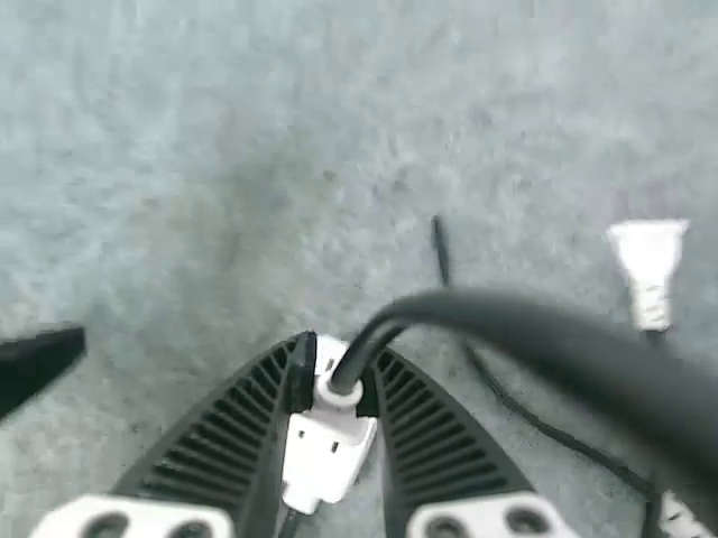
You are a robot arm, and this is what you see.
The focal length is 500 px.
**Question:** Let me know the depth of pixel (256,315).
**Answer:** 20.3 centimetres

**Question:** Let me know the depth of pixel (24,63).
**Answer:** 25.5 centimetres

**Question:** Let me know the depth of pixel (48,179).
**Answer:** 23.3 centimetres

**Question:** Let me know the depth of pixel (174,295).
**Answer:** 21.0 centimetres

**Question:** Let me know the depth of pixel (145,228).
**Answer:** 22.0 centimetres

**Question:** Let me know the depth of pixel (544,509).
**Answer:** 7.7 centimetres

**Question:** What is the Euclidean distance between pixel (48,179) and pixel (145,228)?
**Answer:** 5.7 centimetres

